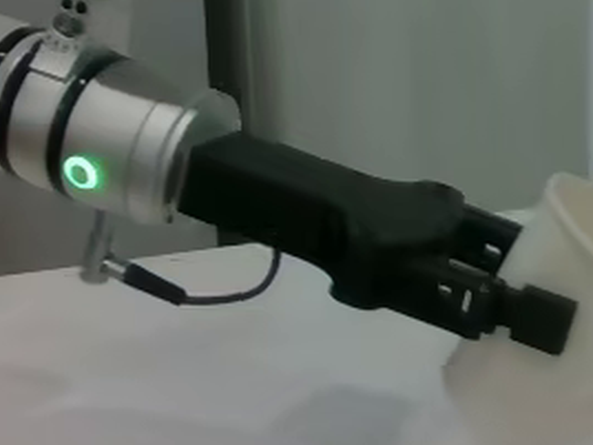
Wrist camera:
<question>does the camera sit more than 210 mm from the surface at x=56, y=89
Return JSON.</question>
<answer>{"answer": true}</answer>
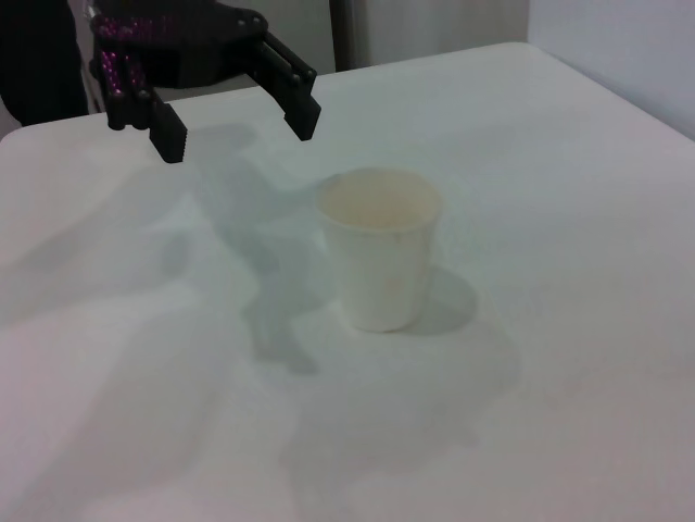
<question>does the camera sit more than 500 mm from the surface at x=73, y=156
Return JSON.</question>
<answer>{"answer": true}</answer>
